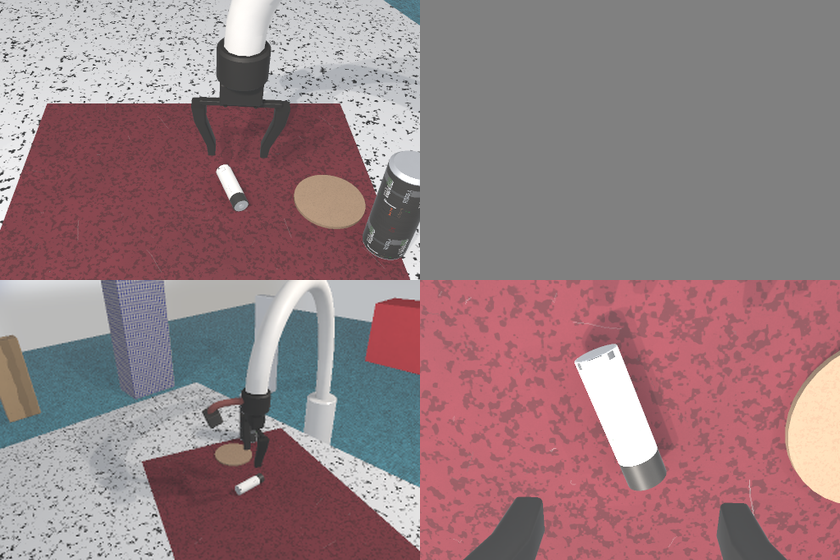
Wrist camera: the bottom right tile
Question: To point the jaws dead-on at the battery at x=621, y=416, how much should they move horizontally and vertically in the gripper's own frame? Give it in cm. Roughly is fine.
Answer: Jog 1 cm left and 1 cm up.

Question: After going 2.7 cm forward, am I still short of the battery at x=621, y=416?
Answer: yes

